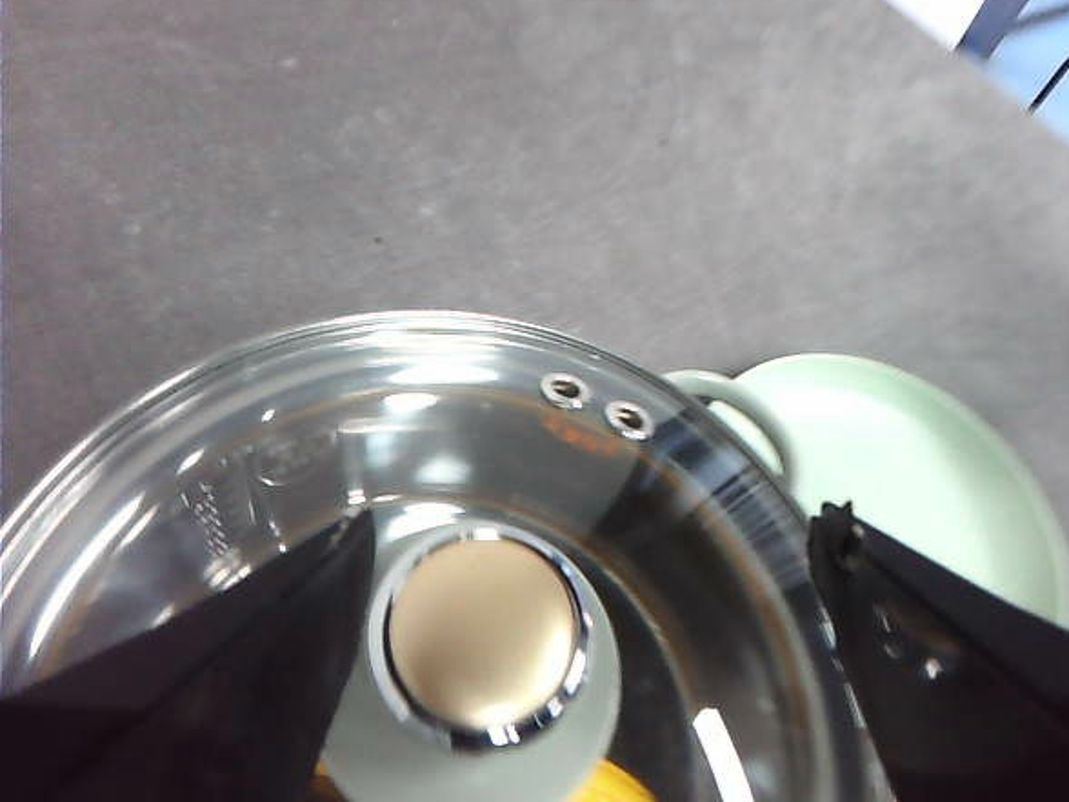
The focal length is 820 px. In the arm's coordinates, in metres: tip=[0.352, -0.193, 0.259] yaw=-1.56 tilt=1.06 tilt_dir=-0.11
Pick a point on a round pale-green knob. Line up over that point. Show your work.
Round pale-green knob: pixel (482, 635)
Where the gripper would land: (544, 650)
Error right in the picture ≈ -0.013 m
Error up in the picture ≈ 0.002 m
Picture right, in the arm's axes = (cos(yaw), sin(yaw)) = (cos(-1.56), sin(-1.56)) = (0.011, -1.000)
Picture up, in the arm's axes = (-sin(yaw), cos(yaw)) = (1.000, 0.011)
Move = error right * picture right + error up * picture up = -0.013 * (0.011, -1.000) + 0.002 * (1.000, 0.011) = (0.002, 0.013) m
Target = tip + move = (0.352, -0.193) + (0.002, 0.013) = (0.354, -0.180) m
Distance to move = sqrt(0.002^2 + 0.013^2) = 0.013 m
Already lined up (within 0.02 m)? 0.013 < 0.02, so yes
